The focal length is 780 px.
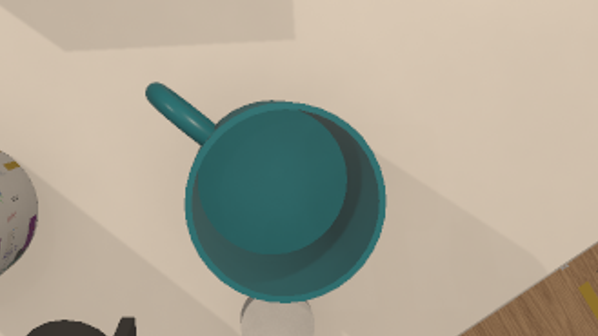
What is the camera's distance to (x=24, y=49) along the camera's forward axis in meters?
0.410

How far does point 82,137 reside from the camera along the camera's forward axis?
417 mm

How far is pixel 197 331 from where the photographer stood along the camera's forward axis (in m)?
0.434

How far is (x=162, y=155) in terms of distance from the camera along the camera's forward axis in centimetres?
42.3

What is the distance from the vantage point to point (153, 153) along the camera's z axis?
422 mm

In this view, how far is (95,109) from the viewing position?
0.417 m

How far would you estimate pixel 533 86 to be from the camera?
439 mm

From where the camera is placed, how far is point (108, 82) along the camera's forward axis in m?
0.416
